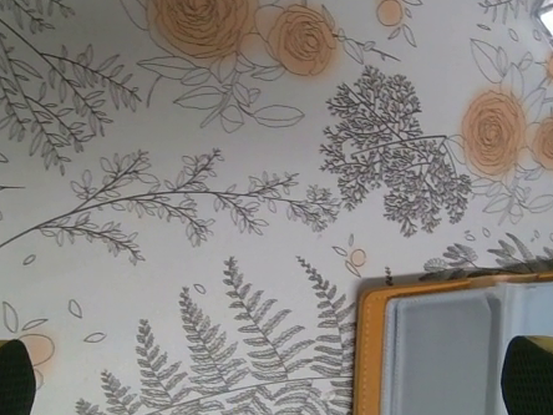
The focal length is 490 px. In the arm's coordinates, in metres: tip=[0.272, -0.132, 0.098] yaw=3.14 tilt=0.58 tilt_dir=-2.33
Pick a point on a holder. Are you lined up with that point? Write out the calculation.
Holder: pixel (477, 370)
Spot straight below the gripper: (166, 272)
Gap right in the picture ≈ 0.138 m
Gap up in the picture ≈ -0.058 m
Picture right, in the arm's axes = (cos(yaw), sin(yaw)) = (cos(3.14), sin(3.14)) = (-1.000, 0.002)
Picture up, in the arm's axes = (-sin(yaw), cos(yaw)) = (-0.002, -1.000)
Move = gap right × picture right + gap up × picture up = 0.138 × (-1.000, 0.002) + (-0.058) × (-0.002, -1.000) = (-0.138, 0.058) m
Target = tip + move = (0.272, -0.132) + (-0.138, 0.058) = (0.134, -0.074) m
Distance to move = √((-0.138)² + 0.058²) = 0.150 m
Lined up (within 0.02 m)? 0.150 ≥ 0.02, so no
